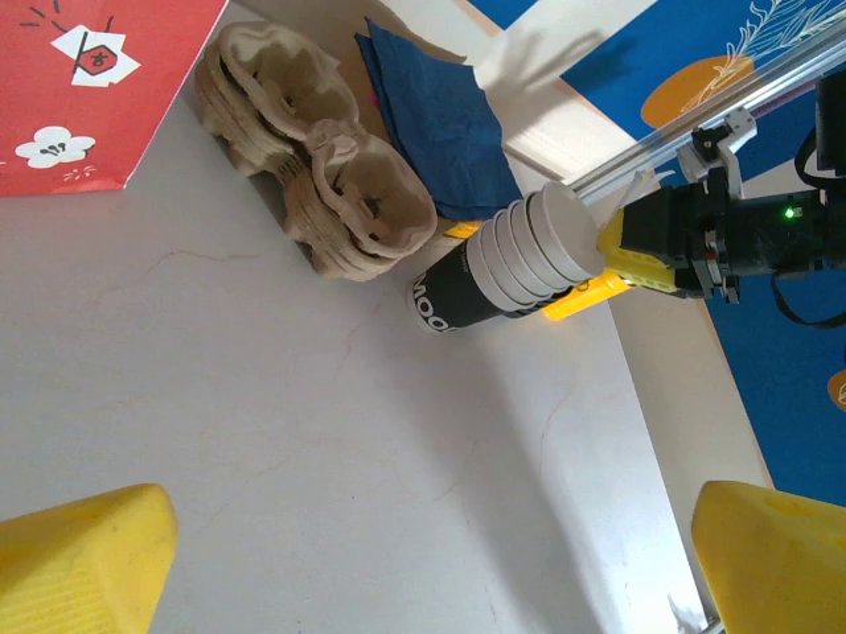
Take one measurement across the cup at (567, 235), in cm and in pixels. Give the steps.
True span: about 8.1 cm
Edges: (543, 186), (589, 277)
Apparent span = sqrt((589 - 543)^2 + (277 - 186)^2) = 102 px
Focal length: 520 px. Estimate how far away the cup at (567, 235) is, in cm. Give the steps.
Distance from the camera = focal length * true span / apparent span = 520 * 8.1 / 102 = 41.3 cm
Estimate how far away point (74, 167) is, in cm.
30.4
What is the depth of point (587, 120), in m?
0.82
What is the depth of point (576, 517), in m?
0.58
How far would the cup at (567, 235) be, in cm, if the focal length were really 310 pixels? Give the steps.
Distance from the camera = focal length * true span / apparent span = 310 * 8.1 / 102 = 24.6 cm
